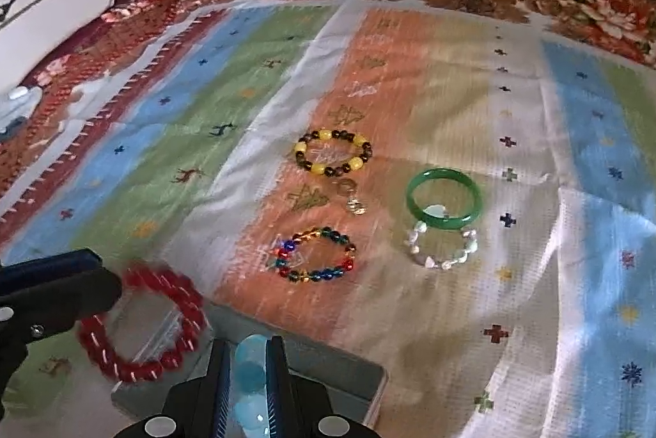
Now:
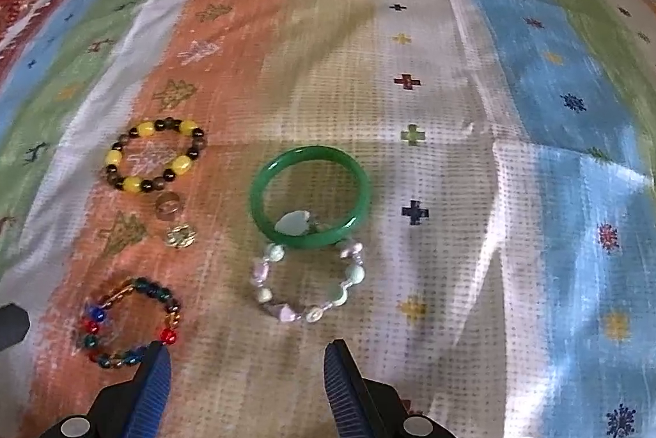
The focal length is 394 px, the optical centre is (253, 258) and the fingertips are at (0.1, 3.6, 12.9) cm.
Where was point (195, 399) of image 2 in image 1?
[362, 308]
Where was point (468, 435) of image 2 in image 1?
[536, 352]
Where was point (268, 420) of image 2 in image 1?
[412, 327]
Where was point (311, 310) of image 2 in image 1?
[444, 262]
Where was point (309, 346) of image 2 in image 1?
[440, 285]
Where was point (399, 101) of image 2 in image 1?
[502, 153]
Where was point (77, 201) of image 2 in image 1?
[268, 171]
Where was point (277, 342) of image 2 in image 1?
[420, 281]
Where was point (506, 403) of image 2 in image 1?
[557, 339]
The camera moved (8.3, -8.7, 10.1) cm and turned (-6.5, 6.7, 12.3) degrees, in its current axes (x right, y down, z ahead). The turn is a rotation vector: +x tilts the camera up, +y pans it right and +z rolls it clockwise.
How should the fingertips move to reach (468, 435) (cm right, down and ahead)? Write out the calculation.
Same point in image 1: (536, 352)
Lens distortion: too large to triangulate
Depth ≈ 15.4 cm
Right of the camera ≈ 10.3 cm
Down from the camera ≈ 8.4 cm
Offset = (right, down, depth) - fingertips = (10.3, 8.4, 15.4) - (0.1, 3.6, 12.9) = (10.2, 4.8, 2.5) cm
Would the fingertips close on that exact spot? no
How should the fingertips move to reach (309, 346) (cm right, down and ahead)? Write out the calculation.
Same point in image 1: (440, 285)
Lens distortion: significant, but it mostly cancels in the depth
With the camera's turn undone = (440, 285) rotated by (6.5, -6.7, -12.3) degrees = (384, 206)
Parallax in y = 206 - 346 = -140 px
Pixels from centre = 206 - 258 = -52 px
Depth = (focal length · move down - pixels from centre · move ahead) / parallax = (394 · (-8.7) - (-52) · 10.1) / (-140) = (-3427.8 - (-525.2)) / (-140) = -2902.6 / (-140) = 20.7 cm
Right of the camera = (x - centre x) · depth / focal length = (309 - 253) · 20.7 / 394 = 2.9 cm
Down from the camera = (y - centre y) · depth / focal length = (346 - 258) · 20.7 / 394 = 4.6 cm
Offset = (right, down, depth) - fingertips = (2.9, 4.6, 20.7) - (0.1, 3.6, 12.9) = (2.8, 1.0, 7.8) cm
Would the fingertips close on that exact spot? no
